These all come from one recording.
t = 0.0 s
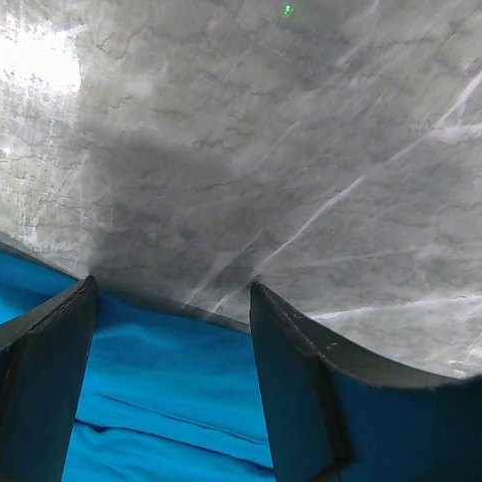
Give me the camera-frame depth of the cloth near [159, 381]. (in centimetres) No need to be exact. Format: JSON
{"estimate_cm": 17}
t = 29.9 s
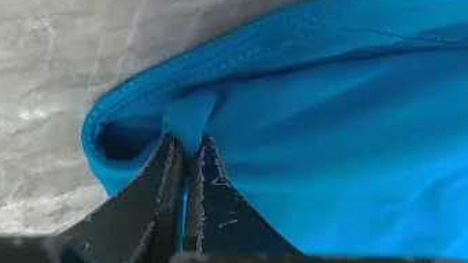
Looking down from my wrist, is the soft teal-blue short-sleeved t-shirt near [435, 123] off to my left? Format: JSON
{"estimate": false}
